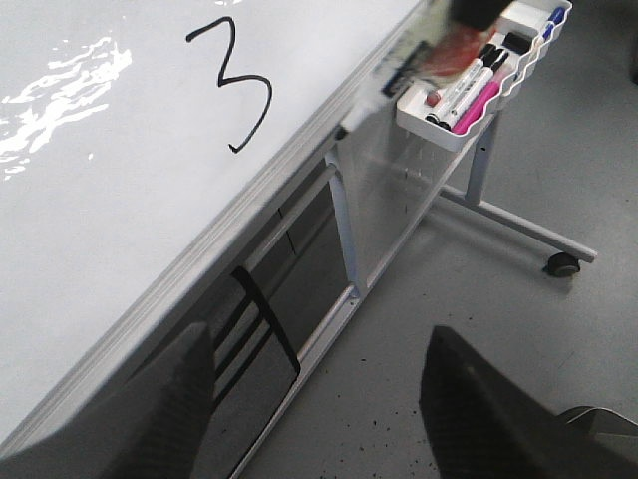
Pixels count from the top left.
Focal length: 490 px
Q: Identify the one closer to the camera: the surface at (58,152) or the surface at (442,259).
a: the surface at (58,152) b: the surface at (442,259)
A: a
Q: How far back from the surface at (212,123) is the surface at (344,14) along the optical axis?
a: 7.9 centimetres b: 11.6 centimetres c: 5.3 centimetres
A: c
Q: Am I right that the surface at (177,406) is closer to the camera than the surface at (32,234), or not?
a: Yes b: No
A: a
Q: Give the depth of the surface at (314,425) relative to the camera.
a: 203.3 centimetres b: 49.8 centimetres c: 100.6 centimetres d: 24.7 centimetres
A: c
